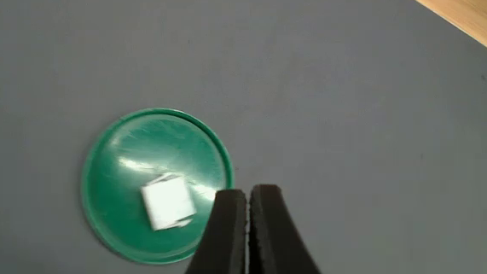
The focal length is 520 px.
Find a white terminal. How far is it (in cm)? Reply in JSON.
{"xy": [168, 201], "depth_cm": 29.4}
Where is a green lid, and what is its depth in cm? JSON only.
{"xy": [124, 208], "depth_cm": 28.9}
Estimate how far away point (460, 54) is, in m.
0.364
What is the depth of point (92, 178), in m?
0.286
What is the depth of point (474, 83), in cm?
36.2
